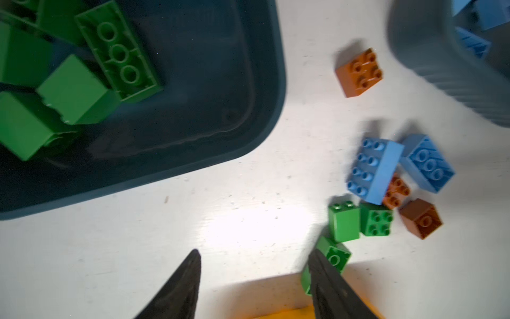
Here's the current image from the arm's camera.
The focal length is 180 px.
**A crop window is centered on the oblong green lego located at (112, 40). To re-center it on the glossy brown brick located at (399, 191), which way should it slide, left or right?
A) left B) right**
B

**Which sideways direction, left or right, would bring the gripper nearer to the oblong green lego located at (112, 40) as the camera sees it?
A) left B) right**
A

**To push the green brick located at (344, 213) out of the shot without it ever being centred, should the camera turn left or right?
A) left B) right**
A

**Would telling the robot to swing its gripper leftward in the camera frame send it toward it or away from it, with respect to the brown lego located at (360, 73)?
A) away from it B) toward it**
A

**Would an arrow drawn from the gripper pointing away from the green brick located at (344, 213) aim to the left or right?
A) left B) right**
A

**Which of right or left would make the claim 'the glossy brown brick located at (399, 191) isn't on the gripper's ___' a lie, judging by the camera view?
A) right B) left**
A

